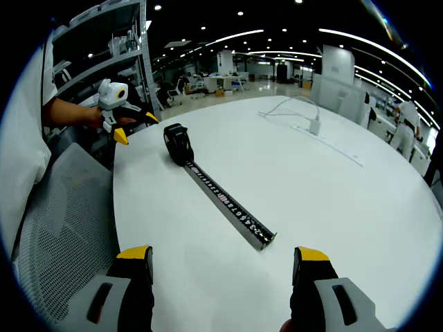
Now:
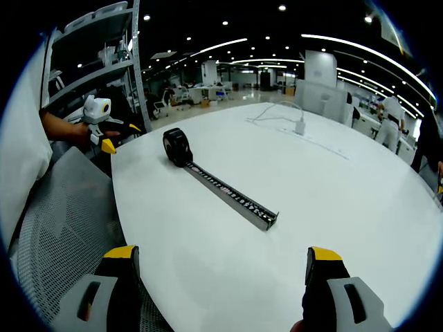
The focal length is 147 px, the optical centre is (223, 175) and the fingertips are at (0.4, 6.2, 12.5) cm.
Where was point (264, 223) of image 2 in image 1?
[258, 243]
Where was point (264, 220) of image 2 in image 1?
[259, 240]
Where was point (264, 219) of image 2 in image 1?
[260, 238]
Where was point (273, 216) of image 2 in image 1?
[271, 235]
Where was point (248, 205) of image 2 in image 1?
[245, 218]
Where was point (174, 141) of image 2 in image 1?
[174, 138]
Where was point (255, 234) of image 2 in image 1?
[250, 250]
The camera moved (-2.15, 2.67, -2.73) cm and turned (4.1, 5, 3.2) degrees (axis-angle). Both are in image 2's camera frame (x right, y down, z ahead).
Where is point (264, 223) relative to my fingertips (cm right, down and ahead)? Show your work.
In image 1: (258, 243)
Lens distortion: small
Corrected for the turn = (258, 243) rotated by (-4.1, -5, -3.2) degrees = (250, 253)
Disparity in y = 253 − 223 = 30 px
Pixels from centre = 253 − 175 = 78 px
Depth = (focal length × move down − pixels from centre × move ahead) ÷ disparity = (147 × 2.67 − 78 × (-2.73)) ÷ 30 = (392.49 − (-212.94)) ÷ 30 = 605.43 ÷ 30 = 20.2 cm
Right of the camera ≈ 6.0 cm
Down from the camera ≈ 7.1 cm
From the fingertips = (right, down, depth) − fingertips = (6.0, 7.1, 20.2) − (0.4, 6.2, 12.5) = (5.6, 0.9, 7.7) cm
Between the fingers? no
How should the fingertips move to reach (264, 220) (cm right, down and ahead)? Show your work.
In image 1: (259, 240)
Lens distortion: small
Corrected for the turn = (259, 240) rotated by (-4.1, -5, -3.2) degrees = (251, 250)
Disparity in y = 250 − 220 = 30 px
Pixels from centre = 250 − 175 = 75 px
Depth = (focal length × move down − pixels from centre × move ahead) ÷ disparity = (147 × 2.67 − 75 × (-2.73)) ÷ 30 = (392.49 − (-204.75)) ÷ 30 = 597.24 ÷ 30 = 19.9 cm
Right of the camera ≈ 5.9 cm
Down from the camera ≈ 6.5 cm
From the fingertips = (right, down, depth) − fingertips = (5.9, 6.5, 19.9) − (0.4, 6.2, 12.5) = (5.5, 0.3, 7.4) cm
Between the fingers? no
